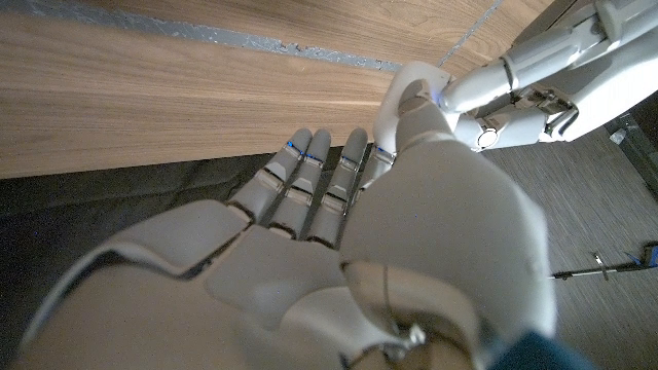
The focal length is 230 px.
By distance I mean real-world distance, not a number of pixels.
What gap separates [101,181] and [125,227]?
0.272 feet

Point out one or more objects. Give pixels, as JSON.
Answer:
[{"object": "case", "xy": [389, 115]}]

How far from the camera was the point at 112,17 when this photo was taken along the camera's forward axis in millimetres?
220

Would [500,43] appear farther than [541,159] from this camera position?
No

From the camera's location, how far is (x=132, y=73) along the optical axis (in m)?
0.271

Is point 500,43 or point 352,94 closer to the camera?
point 352,94

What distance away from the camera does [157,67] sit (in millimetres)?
277

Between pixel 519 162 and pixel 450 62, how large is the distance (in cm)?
127.6

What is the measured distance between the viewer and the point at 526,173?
55.45 inches

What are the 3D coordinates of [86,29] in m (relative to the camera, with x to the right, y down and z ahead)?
(-0.237, -0.146, 0.220)

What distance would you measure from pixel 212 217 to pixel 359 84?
0.452 meters

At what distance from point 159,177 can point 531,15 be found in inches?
32.46

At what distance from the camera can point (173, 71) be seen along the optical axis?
28.9cm

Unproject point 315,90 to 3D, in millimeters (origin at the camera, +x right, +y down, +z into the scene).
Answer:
(-34, -177, 427)

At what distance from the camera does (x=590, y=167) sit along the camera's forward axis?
1228 mm

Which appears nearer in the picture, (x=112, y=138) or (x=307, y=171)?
(x=307, y=171)

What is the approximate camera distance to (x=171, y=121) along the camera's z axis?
1.171 ft

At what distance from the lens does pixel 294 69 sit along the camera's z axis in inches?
14.35
